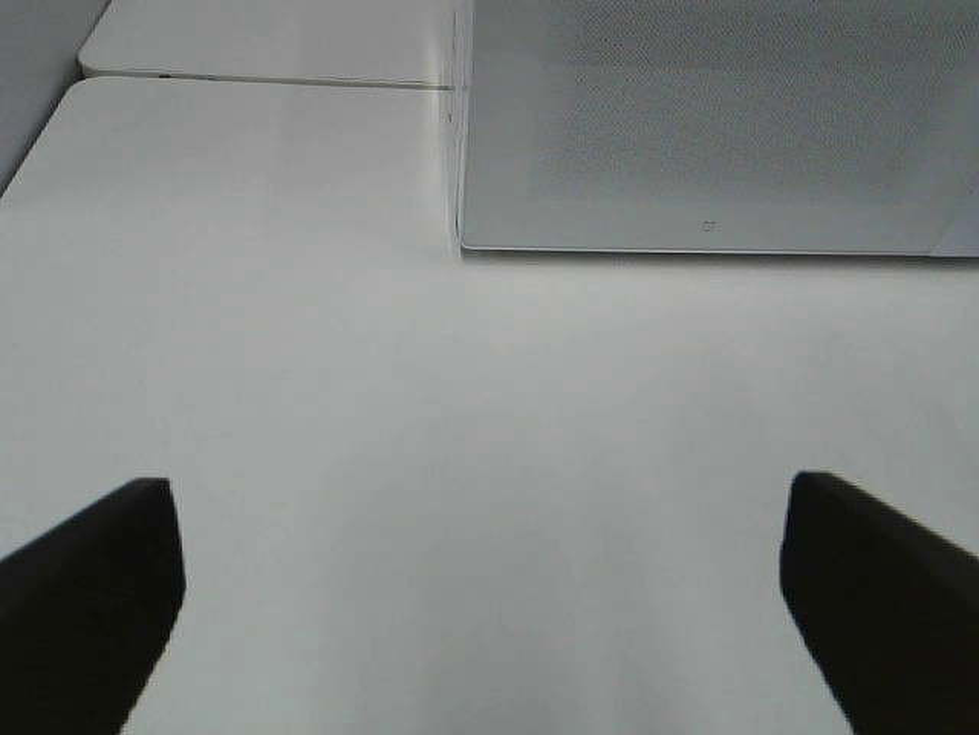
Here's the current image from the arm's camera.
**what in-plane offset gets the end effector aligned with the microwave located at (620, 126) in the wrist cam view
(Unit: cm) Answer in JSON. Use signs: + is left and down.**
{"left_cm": -8.5, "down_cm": -2.8}

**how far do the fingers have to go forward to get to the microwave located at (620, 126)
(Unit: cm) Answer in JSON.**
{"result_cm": 36.4}

